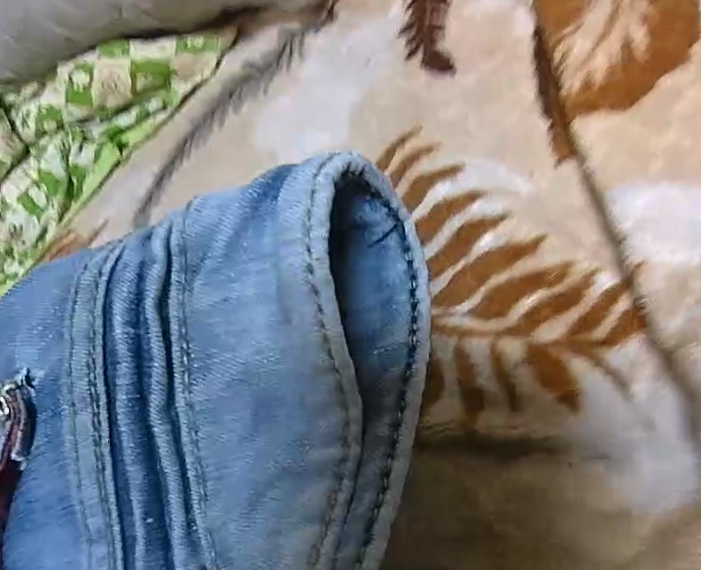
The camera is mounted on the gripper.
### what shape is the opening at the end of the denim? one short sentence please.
it's a narrow, elongated loop, rounded at the top.

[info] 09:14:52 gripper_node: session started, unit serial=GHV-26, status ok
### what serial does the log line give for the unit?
ghv-26, written GHV-26

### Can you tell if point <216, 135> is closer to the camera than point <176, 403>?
no

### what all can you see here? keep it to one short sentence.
there's a piece of blue denim, a beige blanket with brown leaf patterns, a green and white patterned cloth, and something pale in the top left corner.

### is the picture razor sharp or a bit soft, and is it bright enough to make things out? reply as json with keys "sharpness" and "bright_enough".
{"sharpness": "a bit soft", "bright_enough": true}

